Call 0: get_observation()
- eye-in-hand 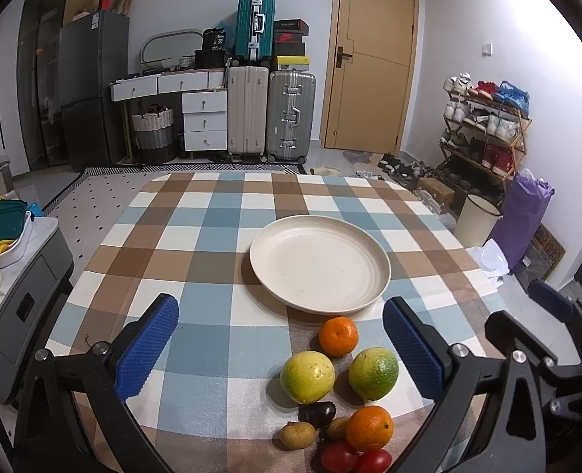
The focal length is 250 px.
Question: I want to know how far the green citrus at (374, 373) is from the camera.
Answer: 7.4 in

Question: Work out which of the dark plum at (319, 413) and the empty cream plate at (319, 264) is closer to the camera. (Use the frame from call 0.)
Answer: The dark plum

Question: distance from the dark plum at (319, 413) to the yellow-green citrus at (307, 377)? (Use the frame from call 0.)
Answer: 1.6 in

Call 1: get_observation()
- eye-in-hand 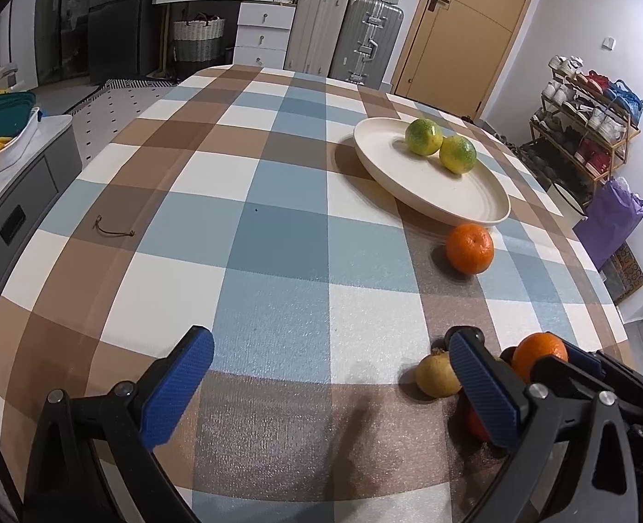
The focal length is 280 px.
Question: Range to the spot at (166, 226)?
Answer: 7.2 in

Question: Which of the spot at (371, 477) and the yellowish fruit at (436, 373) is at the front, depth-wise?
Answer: The spot at (371, 477)

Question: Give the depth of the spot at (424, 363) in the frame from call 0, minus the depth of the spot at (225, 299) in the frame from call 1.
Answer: -3.3 in

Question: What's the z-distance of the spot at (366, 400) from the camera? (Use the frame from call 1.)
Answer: 5.5 in

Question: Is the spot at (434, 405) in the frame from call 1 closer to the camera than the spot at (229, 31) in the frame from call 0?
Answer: Yes

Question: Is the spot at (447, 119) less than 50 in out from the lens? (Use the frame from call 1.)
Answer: Yes

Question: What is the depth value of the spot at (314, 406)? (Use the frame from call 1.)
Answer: 5.3 in

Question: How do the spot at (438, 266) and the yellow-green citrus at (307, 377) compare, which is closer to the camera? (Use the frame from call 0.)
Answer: The yellow-green citrus at (307, 377)

